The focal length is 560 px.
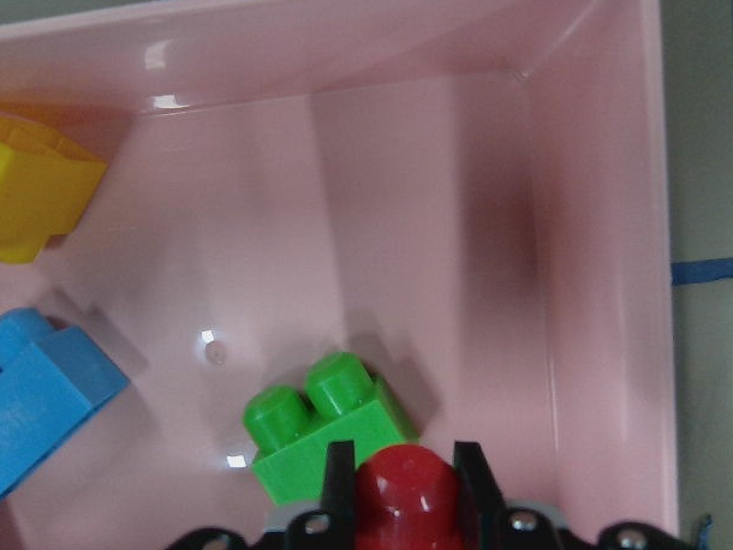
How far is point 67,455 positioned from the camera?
277 millimetres

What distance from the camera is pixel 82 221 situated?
0.256m

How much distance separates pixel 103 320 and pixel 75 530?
11.4 centimetres

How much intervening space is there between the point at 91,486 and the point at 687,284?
0.301 meters

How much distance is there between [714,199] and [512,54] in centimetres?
11.2

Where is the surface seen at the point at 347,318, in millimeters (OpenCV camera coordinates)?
(-9, 20, 256)

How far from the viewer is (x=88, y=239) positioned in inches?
10.14

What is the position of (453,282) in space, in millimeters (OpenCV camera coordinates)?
(39, 4, 250)

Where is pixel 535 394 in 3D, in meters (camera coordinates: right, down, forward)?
(0.077, 0.055, 0.255)

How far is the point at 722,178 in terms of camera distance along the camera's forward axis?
0.781ft

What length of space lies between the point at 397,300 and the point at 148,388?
0.418 feet

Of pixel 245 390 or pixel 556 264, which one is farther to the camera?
pixel 245 390

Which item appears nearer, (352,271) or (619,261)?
(619,261)

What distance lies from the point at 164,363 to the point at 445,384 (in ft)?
0.438

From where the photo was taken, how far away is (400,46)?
7.45 inches

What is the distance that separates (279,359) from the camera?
261 millimetres

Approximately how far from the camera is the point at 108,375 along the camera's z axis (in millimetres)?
255

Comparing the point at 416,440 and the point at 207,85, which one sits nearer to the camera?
the point at 207,85

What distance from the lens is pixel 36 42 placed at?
15.2 centimetres

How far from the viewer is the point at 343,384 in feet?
0.768

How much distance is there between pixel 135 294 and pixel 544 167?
0.192 meters

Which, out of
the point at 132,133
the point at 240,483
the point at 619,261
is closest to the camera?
the point at 619,261

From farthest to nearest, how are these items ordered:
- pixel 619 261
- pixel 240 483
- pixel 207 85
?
pixel 240 483, pixel 207 85, pixel 619 261
